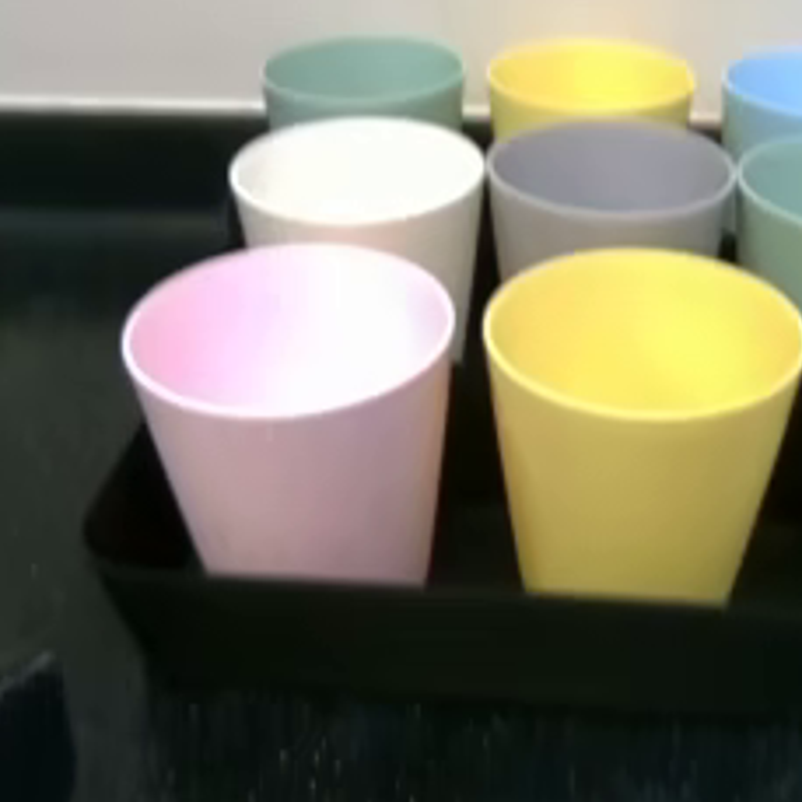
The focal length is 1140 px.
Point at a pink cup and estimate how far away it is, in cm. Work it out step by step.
Location: (288, 334)
Opposite edges: (275, 576), (293, 247)
Span in pixels = sqrt((293 - 275)^2 + (576 - 247)^2) = 329 px
True span: about 8.1 cm
Depth = focal length * true span / span in pixels = 1140 * 8.1 / 329 = 28.1 cm
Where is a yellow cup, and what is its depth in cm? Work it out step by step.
Location: (649, 341)
Opposite edges: (629, 597), (651, 251)
Span in pixels = sqrt((651 - 629)^2 + (597 - 251)^2) = 347 px
True span: about 8.8 cm
Depth = focal length * true span / span in pixels = 1140 * 8.8 / 347 = 28.9 cm
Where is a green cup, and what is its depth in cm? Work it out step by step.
Location: (337, 78)
Opposite edges: (264, 82), (464, 82)
Span in pixels = 464 - 264 = 200 px
True span: about 7.6 cm
Depth = focal length * true span / span in pixels = 1140 * 7.6 / 200 = 43.3 cm
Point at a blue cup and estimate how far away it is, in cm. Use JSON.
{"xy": [796, 89], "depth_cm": 43.8}
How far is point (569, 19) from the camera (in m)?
0.462
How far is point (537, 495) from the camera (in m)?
0.266
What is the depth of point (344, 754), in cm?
27.2
